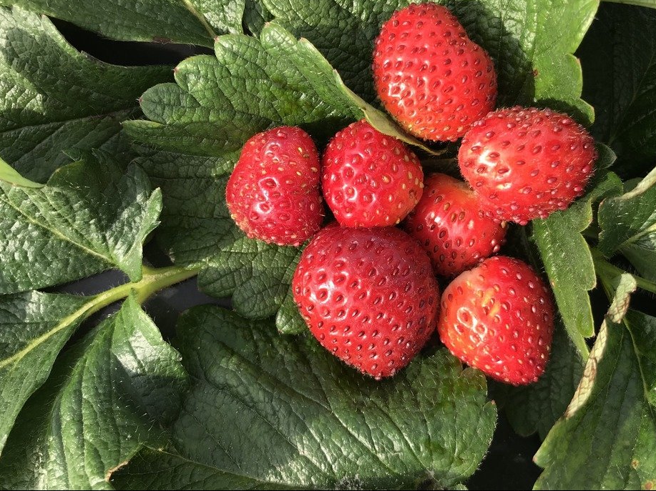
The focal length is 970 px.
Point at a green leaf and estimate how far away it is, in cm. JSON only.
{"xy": [311, 417], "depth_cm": 22.5}
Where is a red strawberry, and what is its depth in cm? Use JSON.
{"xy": [367, 295], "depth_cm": 21.5}
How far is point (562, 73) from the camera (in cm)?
20.9
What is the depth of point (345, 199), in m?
0.218
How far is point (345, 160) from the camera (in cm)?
21.8
